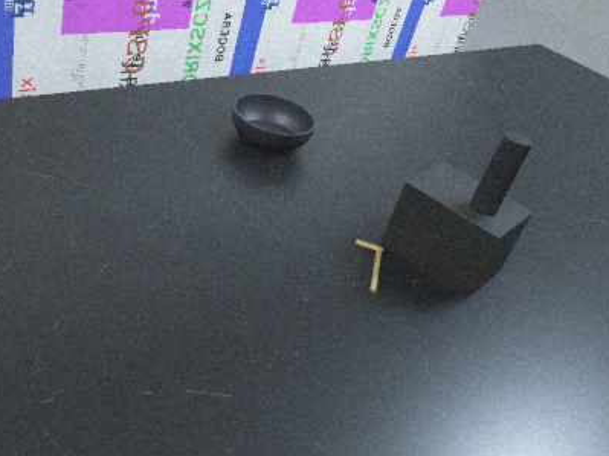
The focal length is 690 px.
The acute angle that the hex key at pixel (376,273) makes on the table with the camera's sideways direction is 80 deg.
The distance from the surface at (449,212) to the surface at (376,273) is 7.8 centimeters.
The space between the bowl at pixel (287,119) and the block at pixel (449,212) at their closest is 13.2 centimeters.
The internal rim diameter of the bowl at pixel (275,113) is 8.4 centimeters.
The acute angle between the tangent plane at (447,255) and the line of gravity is 0 deg.
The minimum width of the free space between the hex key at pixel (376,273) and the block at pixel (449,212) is 1.0 centimeters.
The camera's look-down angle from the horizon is 33 deg.
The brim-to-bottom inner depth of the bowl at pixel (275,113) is 2.6 centimeters.
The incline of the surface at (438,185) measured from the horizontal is 0 deg.
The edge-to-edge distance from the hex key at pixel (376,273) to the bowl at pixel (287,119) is 13.3 centimeters.
